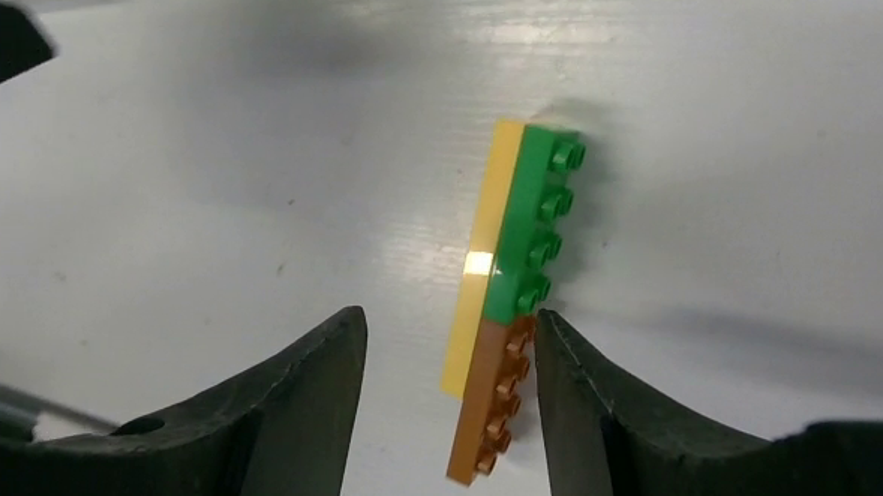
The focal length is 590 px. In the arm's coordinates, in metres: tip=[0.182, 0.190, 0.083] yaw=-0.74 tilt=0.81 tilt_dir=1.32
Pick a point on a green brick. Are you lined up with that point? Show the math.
Green brick: pixel (528, 242)
Spot straight below the gripper: (517, 284)
Gap right in the picture ≈ 0.004 m
Gap up in the picture ≈ 0.015 m
Picture right, in the arm's axes = (cos(yaw), sin(yaw)) = (cos(-0.74), sin(-0.74)) = (0.738, -0.674)
Picture up, in the arm's axes = (-sin(yaw), cos(yaw)) = (0.674, 0.738)
Move = gap right × picture right + gap up × picture up = 0.004 × (0.738, -0.674) + 0.015 × (0.674, 0.738) = (0.013, 0.008) m
Goal = tip + move = (0.182, 0.190) + (0.013, 0.008) = (0.195, 0.198) m
Length of the move = √(0.013² + 0.008²) = 0.015 m
Lined up (within 0.02 m)? 0.015 < 0.02, so yes
